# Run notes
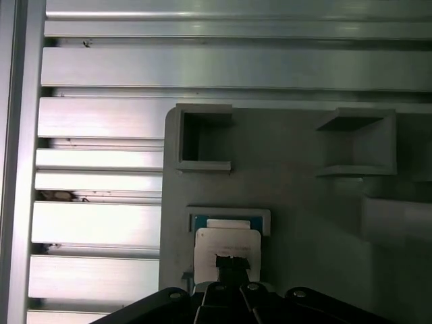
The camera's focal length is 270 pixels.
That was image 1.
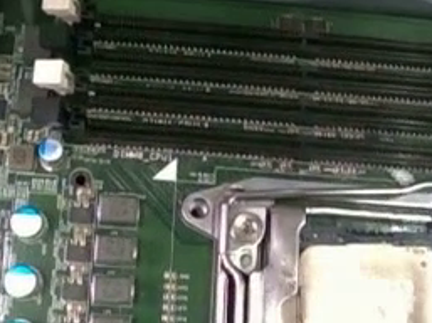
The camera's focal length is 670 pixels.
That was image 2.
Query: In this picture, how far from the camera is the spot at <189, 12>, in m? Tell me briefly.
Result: Approximately 0.195 meters.
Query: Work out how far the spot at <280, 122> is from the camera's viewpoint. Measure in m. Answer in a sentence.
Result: Its depth is about 0.191 meters.
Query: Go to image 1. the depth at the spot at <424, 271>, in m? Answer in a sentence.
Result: It's roughly 0.182 meters from the lens.
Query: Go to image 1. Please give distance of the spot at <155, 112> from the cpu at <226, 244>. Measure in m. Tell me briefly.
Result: About 0.109 meters, straight-line.
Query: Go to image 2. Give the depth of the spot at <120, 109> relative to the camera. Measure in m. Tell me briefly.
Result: 0.185 meters or so.
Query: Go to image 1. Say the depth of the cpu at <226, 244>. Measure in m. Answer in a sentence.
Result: It's 0.173 meters away.
